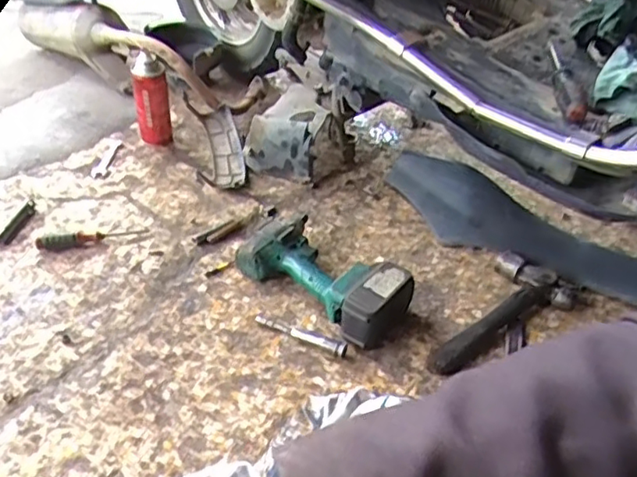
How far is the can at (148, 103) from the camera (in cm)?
110.5
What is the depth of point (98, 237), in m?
0.931
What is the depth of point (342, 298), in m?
0.844
